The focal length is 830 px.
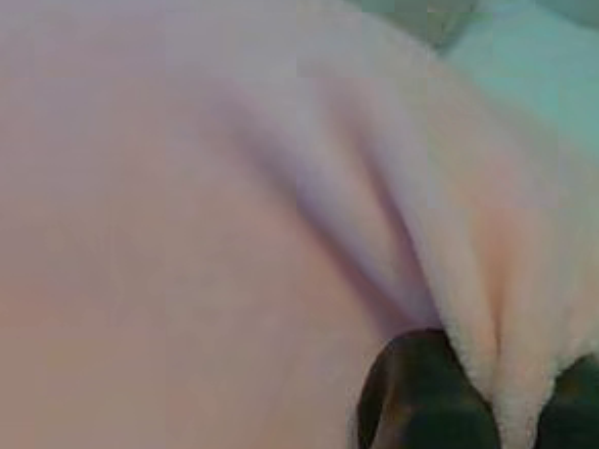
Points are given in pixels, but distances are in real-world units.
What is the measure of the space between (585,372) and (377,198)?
1.46 inches

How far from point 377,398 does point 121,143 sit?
0.058 metres

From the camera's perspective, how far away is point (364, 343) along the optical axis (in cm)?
10.0

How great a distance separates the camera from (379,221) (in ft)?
0.333

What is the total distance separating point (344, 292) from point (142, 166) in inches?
1.33

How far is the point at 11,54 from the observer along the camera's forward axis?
12.9 cm

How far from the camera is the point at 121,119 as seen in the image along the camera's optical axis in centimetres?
12.1

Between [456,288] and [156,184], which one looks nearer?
[456,288]

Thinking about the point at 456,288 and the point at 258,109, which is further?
the point at 258,109

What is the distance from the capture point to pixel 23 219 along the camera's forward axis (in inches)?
4.51

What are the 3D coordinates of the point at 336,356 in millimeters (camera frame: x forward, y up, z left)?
(100, -16, -5)

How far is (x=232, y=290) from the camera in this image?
4.24 inches

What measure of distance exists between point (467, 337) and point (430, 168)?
1.06 inches

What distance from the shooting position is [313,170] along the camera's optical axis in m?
0.109

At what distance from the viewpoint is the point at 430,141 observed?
0.344 feet

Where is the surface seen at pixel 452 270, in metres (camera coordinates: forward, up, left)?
(0.087, -0.005, -0.016)
